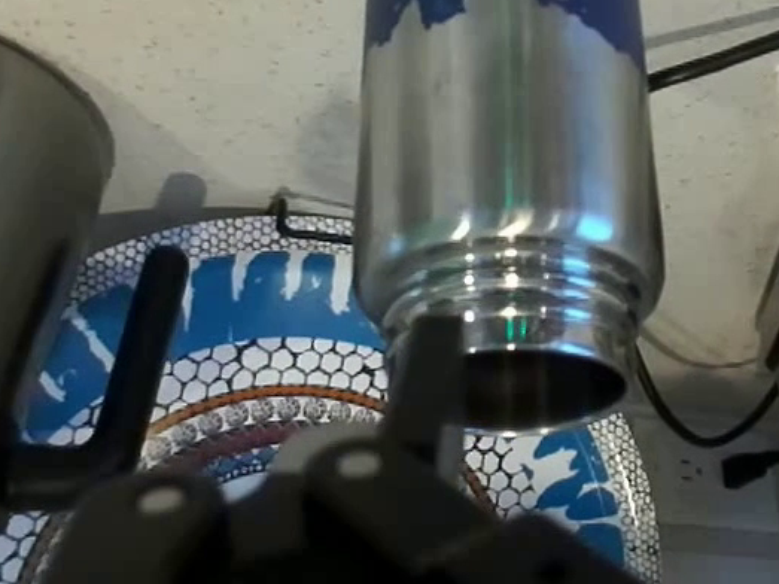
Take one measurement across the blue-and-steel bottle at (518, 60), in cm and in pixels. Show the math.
Real span ≈ 6.8 cm
Opposite edges: (362, 72), (643, 52)
Apparent span = √((643 - 362)² + (72 - 52)²) = 282 px
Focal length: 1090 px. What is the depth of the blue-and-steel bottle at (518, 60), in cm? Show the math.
Depth = focal length × real span / apparent span = 1090 × 6.8 / 282 = 26.3 cm
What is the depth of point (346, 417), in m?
0.576
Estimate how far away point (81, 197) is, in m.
0.470
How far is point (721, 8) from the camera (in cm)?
43.5
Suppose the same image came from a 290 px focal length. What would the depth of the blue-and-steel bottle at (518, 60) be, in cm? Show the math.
Depth = focal length × real span / apparent span = 290 × 6.8 / 282 = 7.0 cm
